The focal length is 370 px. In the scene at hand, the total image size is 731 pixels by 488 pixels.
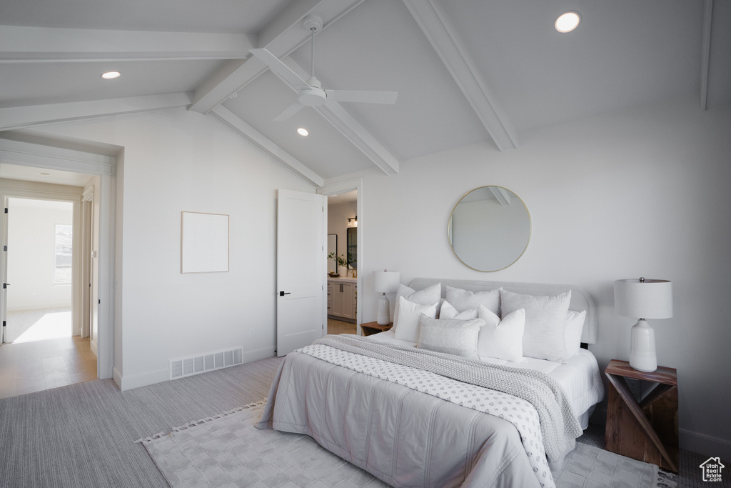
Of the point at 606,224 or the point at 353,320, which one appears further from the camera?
the point at 353,320

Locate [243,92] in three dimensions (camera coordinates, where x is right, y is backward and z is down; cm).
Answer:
(-131, -397, -163)

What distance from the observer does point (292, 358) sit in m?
2.90

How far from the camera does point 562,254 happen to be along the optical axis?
3.19m

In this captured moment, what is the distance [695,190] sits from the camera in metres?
2.59

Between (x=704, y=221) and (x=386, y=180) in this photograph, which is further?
(x=386, y=180)

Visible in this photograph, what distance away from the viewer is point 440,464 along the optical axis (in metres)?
1.94

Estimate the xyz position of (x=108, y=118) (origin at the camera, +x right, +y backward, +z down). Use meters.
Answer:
(-2.58, -3.70, -1.25)

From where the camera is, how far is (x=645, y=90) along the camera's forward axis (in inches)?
105

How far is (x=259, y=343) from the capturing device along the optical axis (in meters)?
4.85

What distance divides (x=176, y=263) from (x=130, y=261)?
45 centimetres

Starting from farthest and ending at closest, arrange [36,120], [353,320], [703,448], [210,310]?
[353,320] > [210,310] > [36,120] > [703,448]

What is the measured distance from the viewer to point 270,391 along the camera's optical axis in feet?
9.63

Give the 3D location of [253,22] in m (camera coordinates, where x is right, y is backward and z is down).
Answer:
(-0.85, -2.81, -1.69)

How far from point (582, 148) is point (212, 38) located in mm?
3132

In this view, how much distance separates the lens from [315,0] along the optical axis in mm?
2418

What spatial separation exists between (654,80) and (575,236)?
48.7 inches

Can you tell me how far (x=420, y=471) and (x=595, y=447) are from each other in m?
1.47

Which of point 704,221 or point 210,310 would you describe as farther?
point 210,310

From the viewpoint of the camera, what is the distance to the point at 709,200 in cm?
254

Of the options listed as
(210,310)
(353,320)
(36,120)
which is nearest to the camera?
(36,120)

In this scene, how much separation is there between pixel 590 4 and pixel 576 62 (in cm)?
45

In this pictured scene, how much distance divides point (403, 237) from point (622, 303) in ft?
7.70
